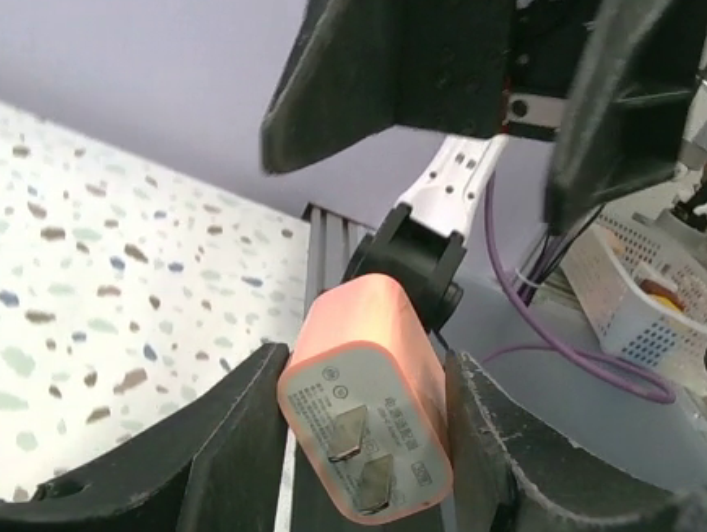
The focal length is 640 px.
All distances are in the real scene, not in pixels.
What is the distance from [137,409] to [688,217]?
126.8 centimetres

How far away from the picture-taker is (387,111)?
21.2cm

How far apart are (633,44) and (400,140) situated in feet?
2.113

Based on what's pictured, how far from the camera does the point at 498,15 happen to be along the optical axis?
19.3 cm

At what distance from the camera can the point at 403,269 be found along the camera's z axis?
1.530ft

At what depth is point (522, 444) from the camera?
8.6cm

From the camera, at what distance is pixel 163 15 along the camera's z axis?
693 millimetres

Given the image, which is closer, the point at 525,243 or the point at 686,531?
the point at 686,531

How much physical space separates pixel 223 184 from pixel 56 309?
342 mm

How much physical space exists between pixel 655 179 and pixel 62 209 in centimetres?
53.8

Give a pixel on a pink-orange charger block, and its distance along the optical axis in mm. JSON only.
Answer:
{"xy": [364, 404], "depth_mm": 130}

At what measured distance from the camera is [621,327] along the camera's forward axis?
776 mm

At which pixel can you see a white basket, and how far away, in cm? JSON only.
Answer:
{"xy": [636, 306], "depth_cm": 74.7}

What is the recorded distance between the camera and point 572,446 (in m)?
0.087

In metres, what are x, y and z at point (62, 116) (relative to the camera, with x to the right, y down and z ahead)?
(-0.330, -0.171, 0.740)

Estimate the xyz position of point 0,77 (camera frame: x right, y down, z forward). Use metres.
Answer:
(-0.387, -0.208, 0.718)

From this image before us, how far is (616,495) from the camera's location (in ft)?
0.214

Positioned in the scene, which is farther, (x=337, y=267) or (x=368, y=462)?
(x=337, y=267)

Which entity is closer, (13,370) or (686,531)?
(686,531)
